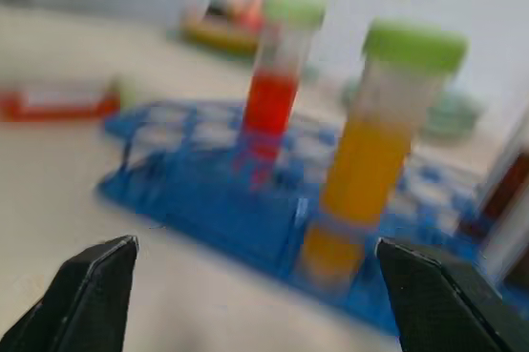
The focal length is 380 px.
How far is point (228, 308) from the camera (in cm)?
16.5
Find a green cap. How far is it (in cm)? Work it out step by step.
Pixel: (430, 50)
Edges: (366, 35), (463, 58)
Size in pixels = √((463 − 366)² + (58 − 35)²) = 100 px
True size ≈ 3.1 cm
Distance = focal length × true size ÷ size in pixels = 380 × 3.1 ÷ 100 = 11.8 cm
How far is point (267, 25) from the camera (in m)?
0.196
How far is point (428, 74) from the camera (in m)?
0.119
